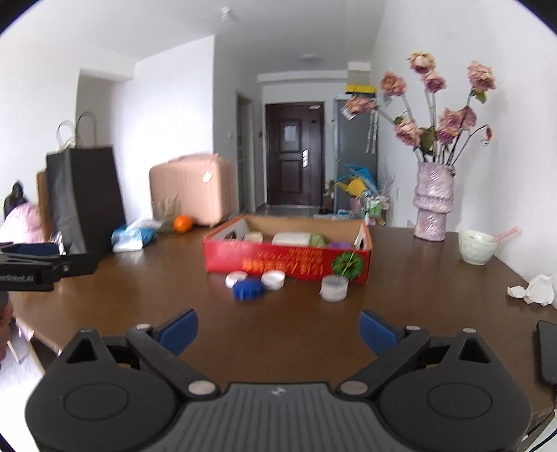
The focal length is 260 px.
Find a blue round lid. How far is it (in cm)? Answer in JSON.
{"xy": [248, 289], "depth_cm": 41.8}
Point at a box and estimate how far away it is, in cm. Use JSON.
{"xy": [225, 255], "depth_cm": 49.7}
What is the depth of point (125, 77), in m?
2.529
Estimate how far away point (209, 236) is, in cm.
52.2
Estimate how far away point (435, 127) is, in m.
0.579
